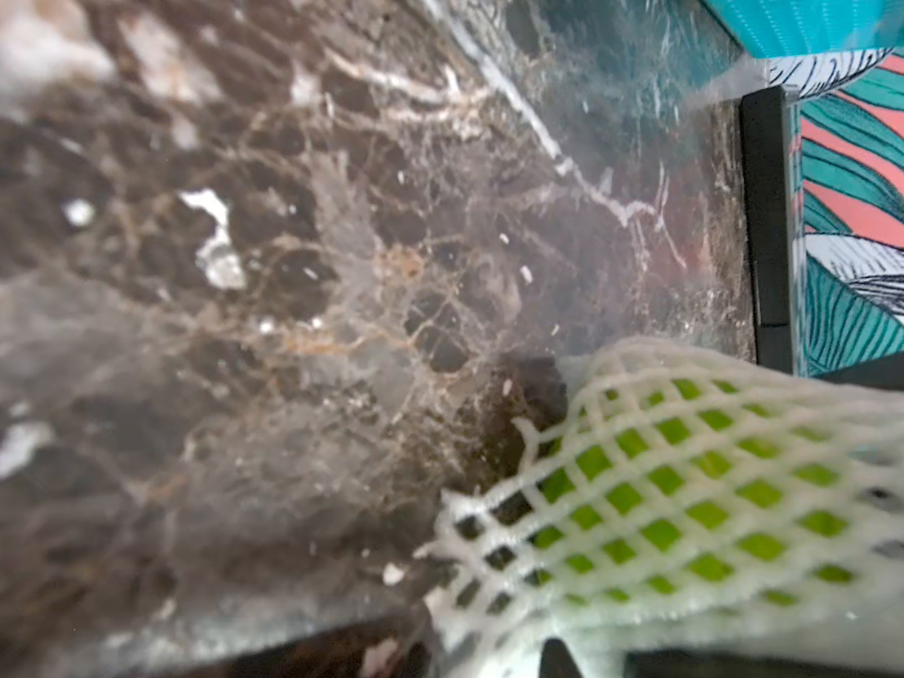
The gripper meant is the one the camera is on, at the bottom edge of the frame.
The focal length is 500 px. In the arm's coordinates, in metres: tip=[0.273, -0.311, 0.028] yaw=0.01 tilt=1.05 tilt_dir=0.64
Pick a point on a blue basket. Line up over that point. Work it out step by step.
Blue basket: at (796, 3)
Spot straight below the gripper: (436, 649)
Gap right in the picture ≈ 0.222 m
Gap up in the picture ≈ 0.249 m
Picture right, in the arm's axes = (cos(yaw), sin(yaw)) = (cos(0.01), sin(0.01)) = (1.000, 0.010)
Picture up, in the arm's axes = (-sin(yaw), cos(yaw)) = (-0.010, 1.000)
Move = gap right * picture right + gap up * picture up = 0.222 * (1.000, 0.010) + 0.249 * (-0.010, 1.000) = (0.220, 0.251) m
Target = tip + move = (0.273, -0.311) + (0.220, 0.251) = (0.493, -0.060) m
Distance to move = sqrt(0.220^2 + 0.251^2) = 0.334 m
Lined up to begin with (within 0.02 m)? 0.334 >= 0.02, so no
